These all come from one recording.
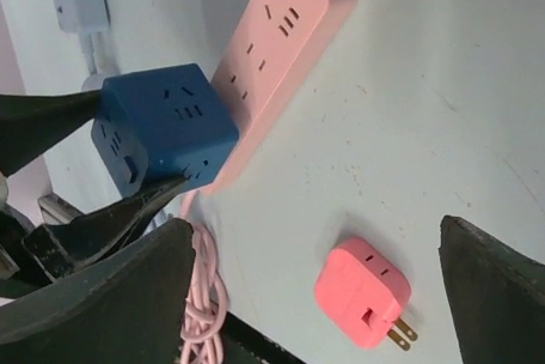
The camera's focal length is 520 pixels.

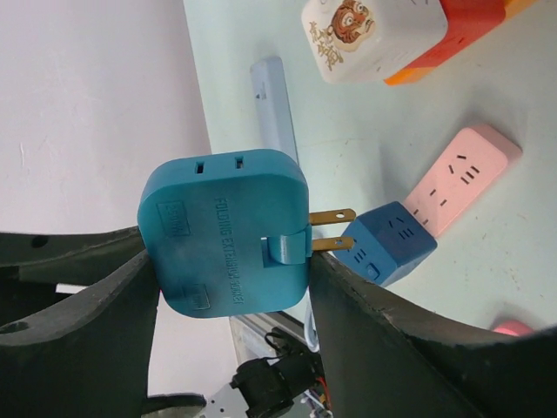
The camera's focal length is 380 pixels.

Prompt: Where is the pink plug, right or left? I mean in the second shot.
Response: Right.

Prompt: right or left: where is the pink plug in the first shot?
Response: Right.

